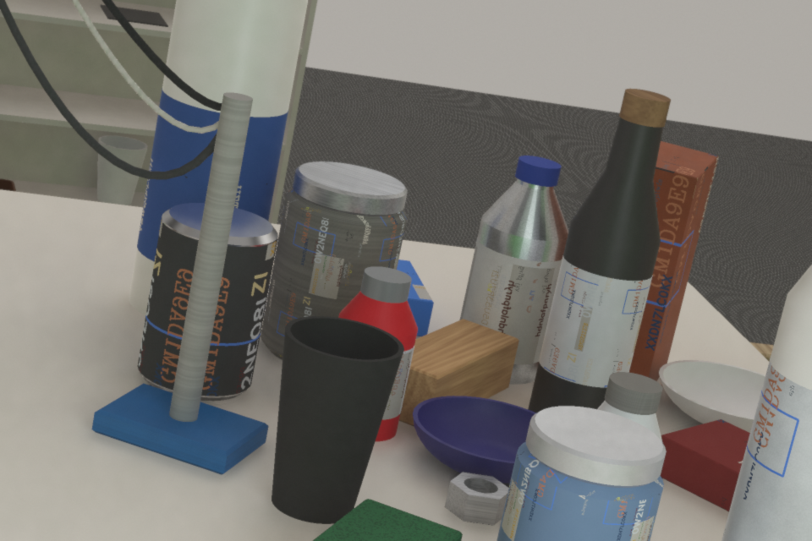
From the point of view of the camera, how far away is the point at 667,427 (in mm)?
1333

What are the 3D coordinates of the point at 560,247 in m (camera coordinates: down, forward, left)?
(-0.016, 1.335, -0.107)

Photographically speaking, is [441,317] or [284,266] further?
[441,317]

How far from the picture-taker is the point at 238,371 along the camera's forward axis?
1218 millimetres

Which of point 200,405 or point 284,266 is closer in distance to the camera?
point 200,405

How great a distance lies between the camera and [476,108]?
569.1 centimetres

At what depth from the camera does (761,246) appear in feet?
15.719

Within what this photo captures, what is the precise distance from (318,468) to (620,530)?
187 millimetres

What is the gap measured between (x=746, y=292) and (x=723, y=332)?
284.5 cm

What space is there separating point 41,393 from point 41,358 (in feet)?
0.189

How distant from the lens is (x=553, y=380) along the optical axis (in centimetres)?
127.0

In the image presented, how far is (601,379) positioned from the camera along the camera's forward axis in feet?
4.140

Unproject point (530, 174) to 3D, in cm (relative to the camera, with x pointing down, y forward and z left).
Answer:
(-6.6, 132.6, -8.6)

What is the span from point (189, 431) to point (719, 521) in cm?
33.3

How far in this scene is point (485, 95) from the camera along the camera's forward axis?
5.891 meters

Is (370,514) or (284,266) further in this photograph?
(284,266)

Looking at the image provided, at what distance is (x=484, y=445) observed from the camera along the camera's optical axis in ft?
4.021
